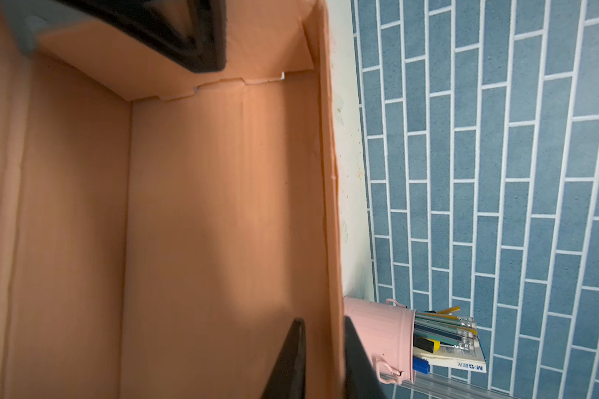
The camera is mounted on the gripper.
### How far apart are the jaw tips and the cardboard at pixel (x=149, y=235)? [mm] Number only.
93

